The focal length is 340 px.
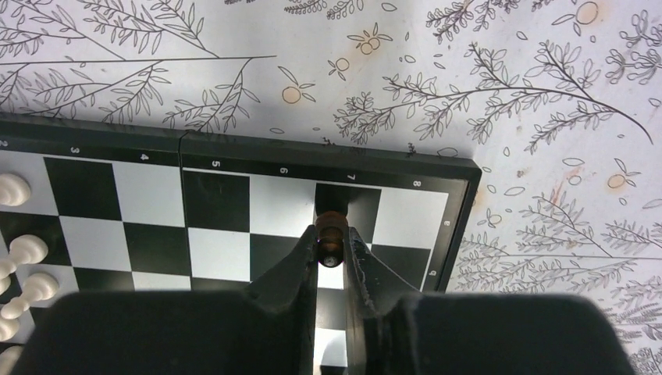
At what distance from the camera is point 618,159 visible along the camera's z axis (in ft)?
0.567

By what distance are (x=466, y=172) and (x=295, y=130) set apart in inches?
3.33

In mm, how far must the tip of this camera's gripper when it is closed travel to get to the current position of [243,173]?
50

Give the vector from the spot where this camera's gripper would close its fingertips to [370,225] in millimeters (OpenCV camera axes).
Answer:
(19, -1, 21)

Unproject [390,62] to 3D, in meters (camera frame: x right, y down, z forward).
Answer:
(0.026, -0.059, 0.153)

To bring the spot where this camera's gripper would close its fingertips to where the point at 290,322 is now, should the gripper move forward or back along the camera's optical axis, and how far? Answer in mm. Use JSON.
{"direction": "back", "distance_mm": 94}

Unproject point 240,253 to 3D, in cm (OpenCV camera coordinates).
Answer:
(-4.9, 3.3, 17.7)

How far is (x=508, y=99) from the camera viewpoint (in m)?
0.160

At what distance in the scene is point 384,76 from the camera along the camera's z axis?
15.5cm

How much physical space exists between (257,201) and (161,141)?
0.051m

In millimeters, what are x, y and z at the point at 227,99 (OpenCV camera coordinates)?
(-51, -43, 160)

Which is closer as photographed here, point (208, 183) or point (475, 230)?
point (208, 183)

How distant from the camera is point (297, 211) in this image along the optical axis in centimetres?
16.7

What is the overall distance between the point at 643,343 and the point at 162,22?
348 millimetres

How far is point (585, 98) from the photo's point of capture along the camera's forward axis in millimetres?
160

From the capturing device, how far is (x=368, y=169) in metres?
0.158

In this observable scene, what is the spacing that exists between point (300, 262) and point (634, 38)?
0.576 ft

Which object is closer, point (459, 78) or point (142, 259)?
point (459, 78)

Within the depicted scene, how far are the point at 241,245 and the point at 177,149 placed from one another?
5.7cm

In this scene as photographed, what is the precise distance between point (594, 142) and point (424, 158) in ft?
0.292

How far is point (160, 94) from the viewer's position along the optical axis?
159 millimetres

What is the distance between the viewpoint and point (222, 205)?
16.6cm

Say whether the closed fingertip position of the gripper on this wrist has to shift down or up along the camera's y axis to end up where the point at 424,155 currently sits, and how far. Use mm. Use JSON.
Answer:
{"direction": "up", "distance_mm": 37}

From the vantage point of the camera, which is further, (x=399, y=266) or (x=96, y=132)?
(x=399, y=266)

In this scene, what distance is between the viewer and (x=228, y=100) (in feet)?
0.525
